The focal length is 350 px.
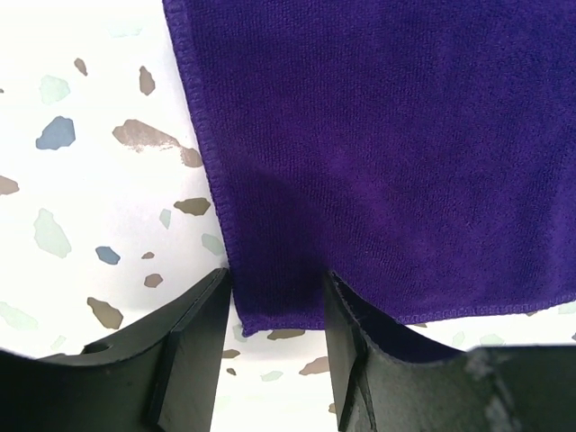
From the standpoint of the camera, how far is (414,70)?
0.393 feet

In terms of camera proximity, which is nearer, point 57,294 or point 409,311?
point 57,294

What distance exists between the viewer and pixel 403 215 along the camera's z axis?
0.478 feet

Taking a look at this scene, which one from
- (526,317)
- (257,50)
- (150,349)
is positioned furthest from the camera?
(526,317)

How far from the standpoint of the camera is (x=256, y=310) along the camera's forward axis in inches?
6.22

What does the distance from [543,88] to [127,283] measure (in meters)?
0.18

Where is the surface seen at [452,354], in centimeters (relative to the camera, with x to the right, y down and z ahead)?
(3.1, 2.6, 6.7)

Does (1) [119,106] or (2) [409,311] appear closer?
(1) [119,106]

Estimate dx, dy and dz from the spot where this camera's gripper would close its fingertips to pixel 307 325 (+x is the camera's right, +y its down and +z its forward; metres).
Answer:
(0.014, 0.025, 0.016)

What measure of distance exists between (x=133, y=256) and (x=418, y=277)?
124 mm

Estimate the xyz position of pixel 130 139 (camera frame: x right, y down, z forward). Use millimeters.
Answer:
(-57, -28, 122)

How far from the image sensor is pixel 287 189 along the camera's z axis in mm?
135

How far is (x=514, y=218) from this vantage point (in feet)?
0.49

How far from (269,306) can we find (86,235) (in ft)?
0.26

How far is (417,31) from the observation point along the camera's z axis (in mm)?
114

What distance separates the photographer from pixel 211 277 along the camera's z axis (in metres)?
0.13

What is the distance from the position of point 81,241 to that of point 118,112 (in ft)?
0.18

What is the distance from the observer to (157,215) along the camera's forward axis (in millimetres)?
135

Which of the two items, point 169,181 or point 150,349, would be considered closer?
point 150,349

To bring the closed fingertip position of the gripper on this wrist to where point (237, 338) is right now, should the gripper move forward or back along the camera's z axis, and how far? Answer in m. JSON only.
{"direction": "forward", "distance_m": 0.019}

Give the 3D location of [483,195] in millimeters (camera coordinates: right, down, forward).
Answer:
(79, -10, 144)

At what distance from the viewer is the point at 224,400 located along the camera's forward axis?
185mm

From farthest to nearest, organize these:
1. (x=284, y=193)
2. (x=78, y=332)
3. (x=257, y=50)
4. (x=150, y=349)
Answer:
(x=78, y=332) → (x=284, y=193) → (x=257, y=50) → (x=150, y=349)

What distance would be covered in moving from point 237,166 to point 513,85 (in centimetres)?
10.4

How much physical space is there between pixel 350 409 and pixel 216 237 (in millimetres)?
85

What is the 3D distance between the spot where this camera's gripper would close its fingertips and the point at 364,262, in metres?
0.04

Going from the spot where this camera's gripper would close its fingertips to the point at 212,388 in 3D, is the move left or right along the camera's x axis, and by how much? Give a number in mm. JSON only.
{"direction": "left", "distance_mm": 19}
